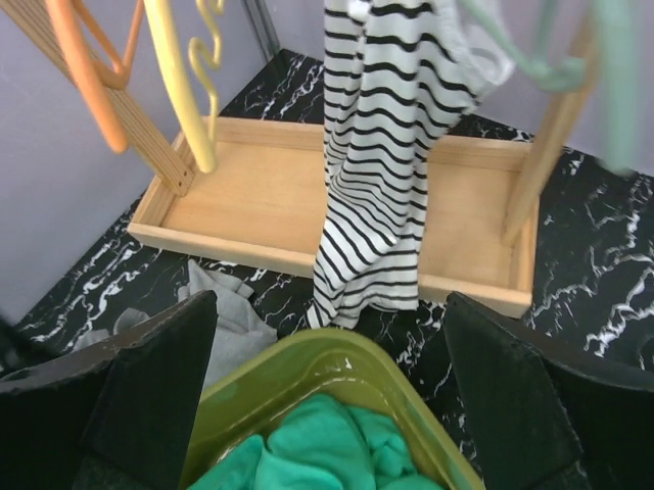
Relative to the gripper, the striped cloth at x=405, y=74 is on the right.
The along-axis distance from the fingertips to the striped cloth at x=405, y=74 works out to 15.9 cm.
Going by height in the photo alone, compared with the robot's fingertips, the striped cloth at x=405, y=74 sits higher.
